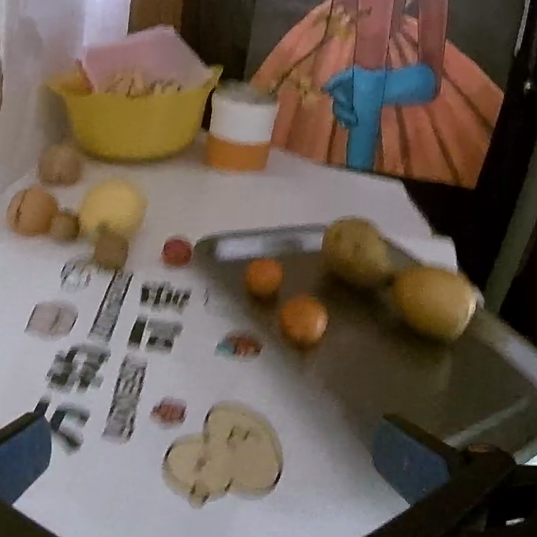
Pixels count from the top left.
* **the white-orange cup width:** 75 millimeters.
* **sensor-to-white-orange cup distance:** 563 millimeters.
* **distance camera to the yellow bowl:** 540 millimeters.
